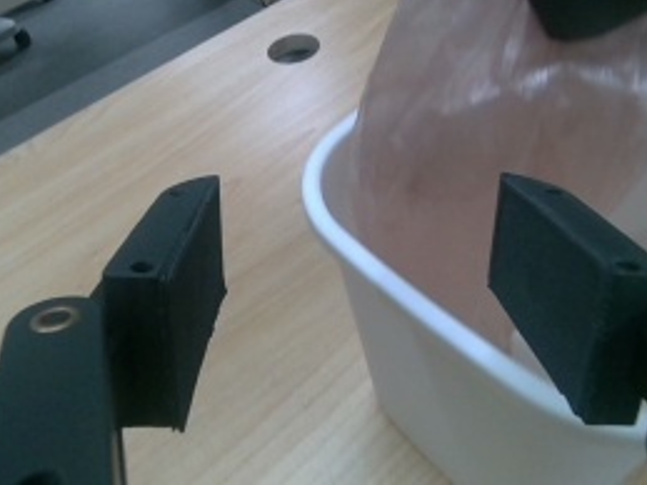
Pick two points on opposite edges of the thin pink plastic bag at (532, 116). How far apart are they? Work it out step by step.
True size ~ 7.7 cm
Opposite edges: (392, 23), (631, 183)
Apparent size = sqrt((631 - 392)**2 + (183 - 23)**2) = 288 px
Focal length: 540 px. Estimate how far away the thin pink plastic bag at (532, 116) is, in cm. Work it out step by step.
Depth = focal length * true size / apparent size = 540 * 7.7 / 288 = 14.4 cm
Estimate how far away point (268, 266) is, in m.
0.341
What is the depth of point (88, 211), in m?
0.403
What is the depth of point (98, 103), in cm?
50.1
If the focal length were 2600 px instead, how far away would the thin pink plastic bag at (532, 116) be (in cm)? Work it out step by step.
Depth = focal length * true size / apparent size = 2600 * 7.7 / 288 = 69.5 cm
